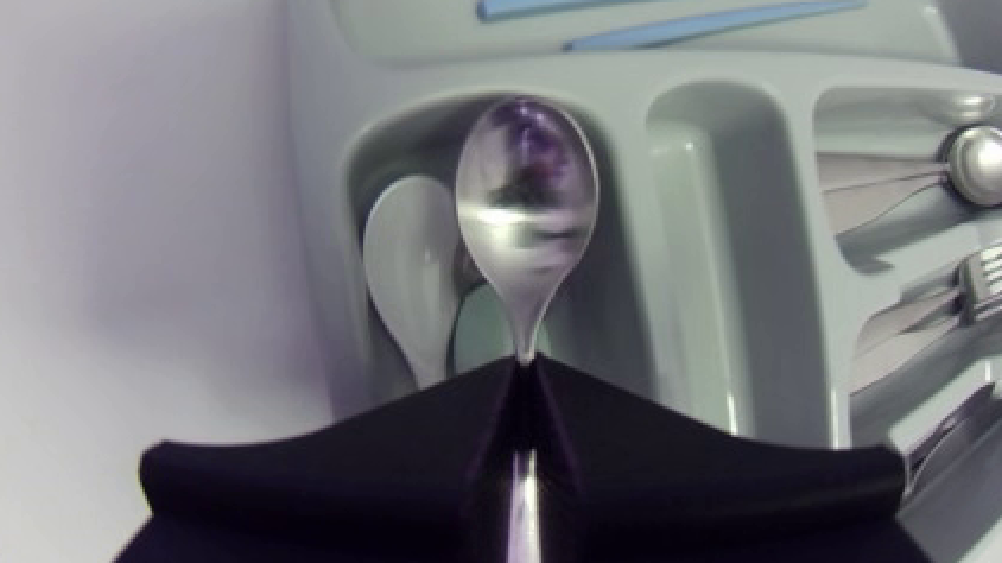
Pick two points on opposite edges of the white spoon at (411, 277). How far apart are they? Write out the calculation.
True size ≈ 4.7 cm
Endpoints: (411, 176), (411, 374)
Apparent size = 374 − 176 = 198 px
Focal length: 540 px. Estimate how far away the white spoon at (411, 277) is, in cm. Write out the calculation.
Depth = focal length × true size ÷ apparent size = 540 × 4.7 ÷ 198 = 12.8 cm
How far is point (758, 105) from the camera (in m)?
0.13
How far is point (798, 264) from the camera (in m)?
0.13
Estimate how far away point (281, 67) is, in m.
0.13
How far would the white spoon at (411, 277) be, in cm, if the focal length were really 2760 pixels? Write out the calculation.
Depth = focal length × true size ÷ apparent size = 2760 × 4.7 ÷ 198 = 65.5 cm
